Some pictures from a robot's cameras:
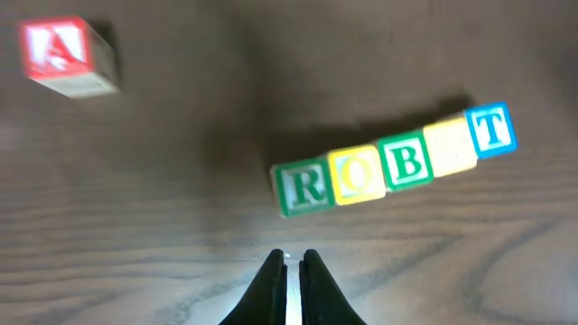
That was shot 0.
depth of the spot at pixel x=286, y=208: 157 mm
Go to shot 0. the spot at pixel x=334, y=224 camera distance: 191 mm
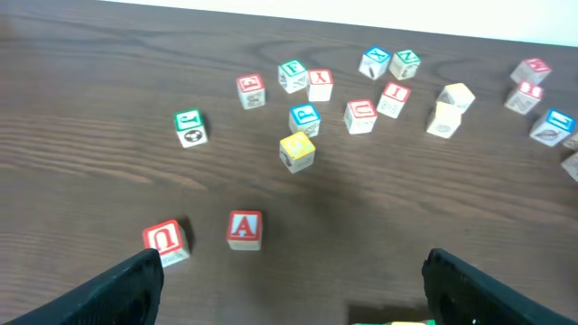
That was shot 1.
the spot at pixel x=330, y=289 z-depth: 277 mm
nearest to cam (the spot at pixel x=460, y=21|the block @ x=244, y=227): The block @ x=244, y=227
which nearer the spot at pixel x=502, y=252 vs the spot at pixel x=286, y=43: The spot at pixel x=502, y=252
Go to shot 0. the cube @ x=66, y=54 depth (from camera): 148 mm
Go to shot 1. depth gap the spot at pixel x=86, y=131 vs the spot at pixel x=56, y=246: 77 mm
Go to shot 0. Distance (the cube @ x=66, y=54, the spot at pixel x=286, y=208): 138 mm
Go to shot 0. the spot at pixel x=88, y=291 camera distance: 168 mm
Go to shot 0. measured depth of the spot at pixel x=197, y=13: 191 mm
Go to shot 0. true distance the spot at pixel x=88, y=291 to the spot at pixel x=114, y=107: 109 mm
